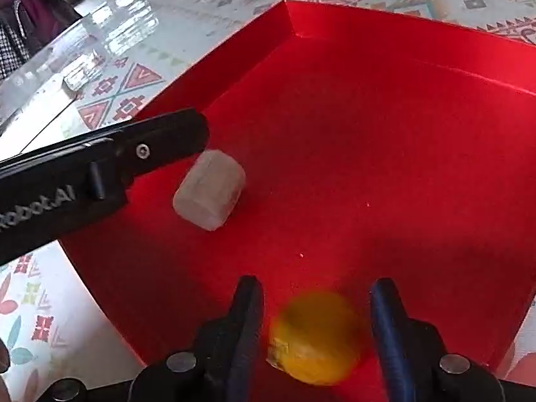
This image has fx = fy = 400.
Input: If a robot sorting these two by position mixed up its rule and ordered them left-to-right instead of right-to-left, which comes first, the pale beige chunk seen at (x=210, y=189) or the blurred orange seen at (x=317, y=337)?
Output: the pale beige chunk
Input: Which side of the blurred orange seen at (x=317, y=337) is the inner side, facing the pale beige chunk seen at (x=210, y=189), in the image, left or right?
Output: left
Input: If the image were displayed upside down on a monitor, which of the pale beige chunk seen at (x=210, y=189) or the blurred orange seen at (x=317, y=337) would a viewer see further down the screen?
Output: the pale beige chunk
